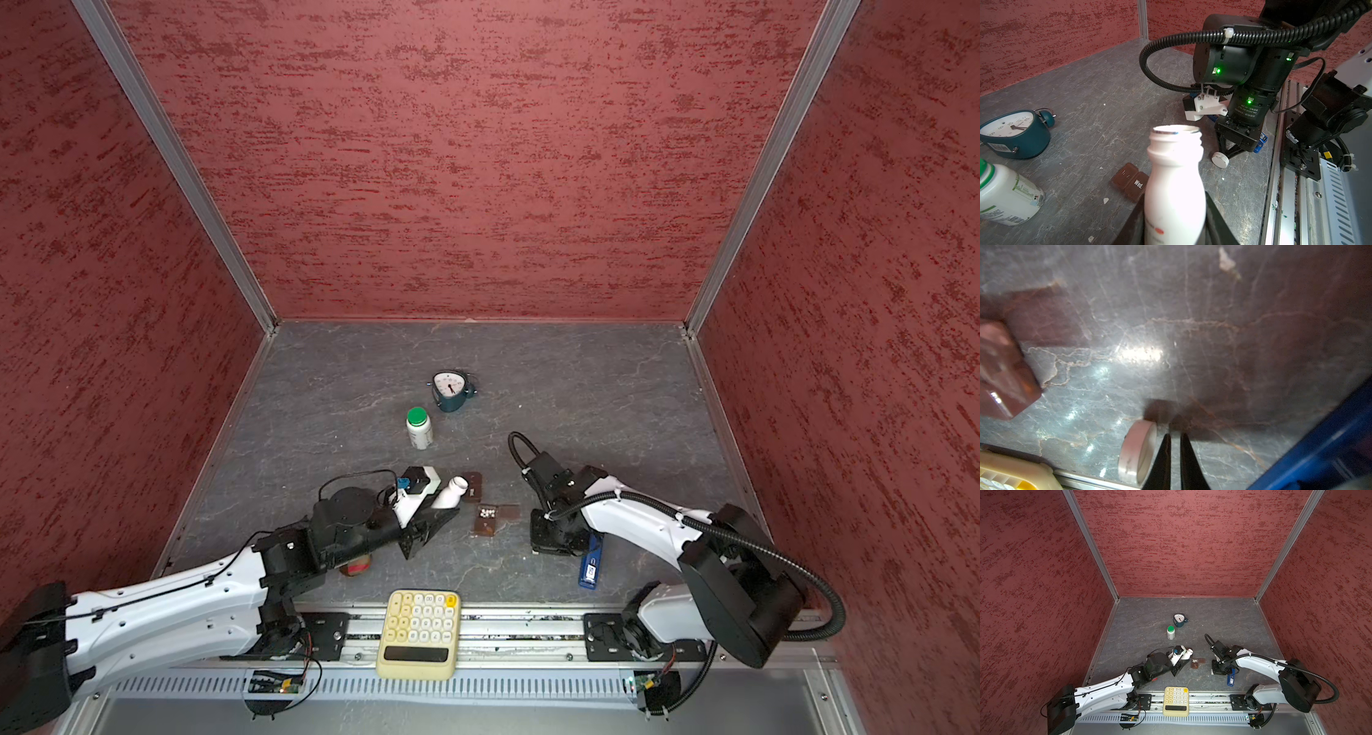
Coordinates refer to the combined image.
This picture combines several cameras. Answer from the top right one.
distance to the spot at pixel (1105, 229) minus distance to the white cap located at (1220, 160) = -0.07 m
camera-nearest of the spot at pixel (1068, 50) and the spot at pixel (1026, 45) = the spot at pixel (1026, 45)
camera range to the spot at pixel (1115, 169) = 0.27 m
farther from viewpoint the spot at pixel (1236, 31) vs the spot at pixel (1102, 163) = the spot at pixel (1102, 163)
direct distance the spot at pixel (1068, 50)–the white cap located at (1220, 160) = 0.64 m
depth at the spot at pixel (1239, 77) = 0.17 m
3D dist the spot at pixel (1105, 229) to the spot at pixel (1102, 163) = 0.11 m
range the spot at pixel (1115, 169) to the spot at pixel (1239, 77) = 0.26 m
